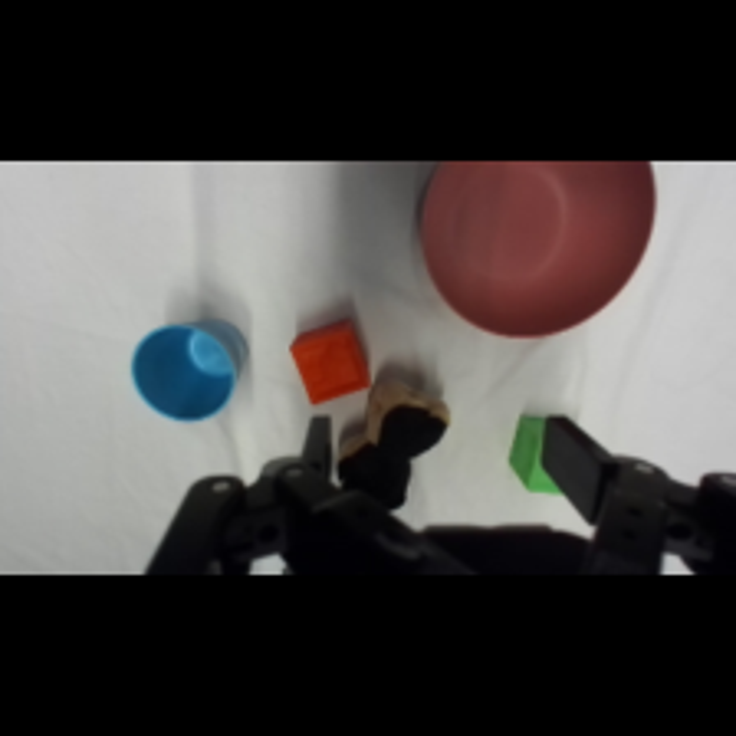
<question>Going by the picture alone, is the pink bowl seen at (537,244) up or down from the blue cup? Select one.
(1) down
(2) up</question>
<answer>(2) up</answer>
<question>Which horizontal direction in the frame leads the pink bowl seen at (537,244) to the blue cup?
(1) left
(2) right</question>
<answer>(1) left</answer>
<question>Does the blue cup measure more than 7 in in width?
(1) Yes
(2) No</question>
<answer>(2) No</answer>
